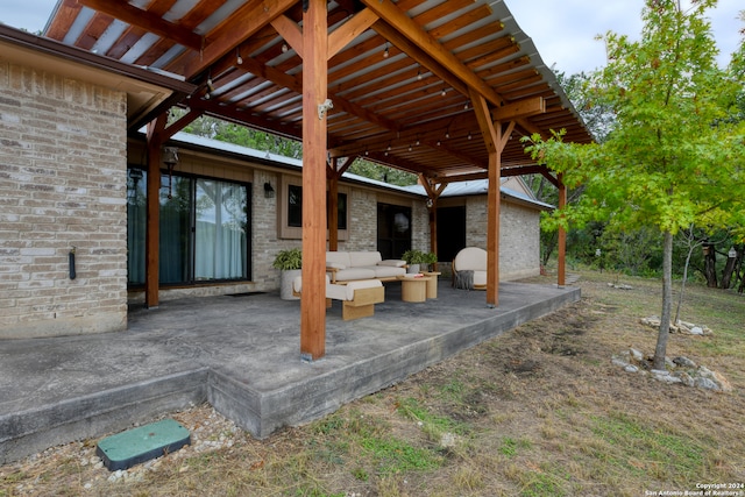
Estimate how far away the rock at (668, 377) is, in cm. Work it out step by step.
Opposite edges: (650, 371), (682, 382)
True size ≈ 32.3 cm
Apparent size = √((682 − 650)² + (382 − 371)²) = 34 px
Focal length ≈ 360 px
Distance = focal length × true size ÷ apparent size = 360 × 32.3 ÷ 34 = 342.0 cm
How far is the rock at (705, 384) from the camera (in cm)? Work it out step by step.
Opposite edges: (694, 381), (719, 386)
True size ≈ 23.7 cm
Apparent size = √((719 − 694)² + (386 − 381)²) = 25 px
Distance = focal length × true size ÷ apparent size = 360 × 23.7 ÷ 25 = 341.3 cm
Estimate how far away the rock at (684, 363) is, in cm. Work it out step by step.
Opposite edges: (672, 359), (696, 364)
True size ≈ 26.8 cm
Apparent size = √((696 − 672)² + (364 − 359)²) = 25 px
Distance = focal length × true size ÷ apparent size = 360 × 26.8 ÷ 25 = 385.9 cm
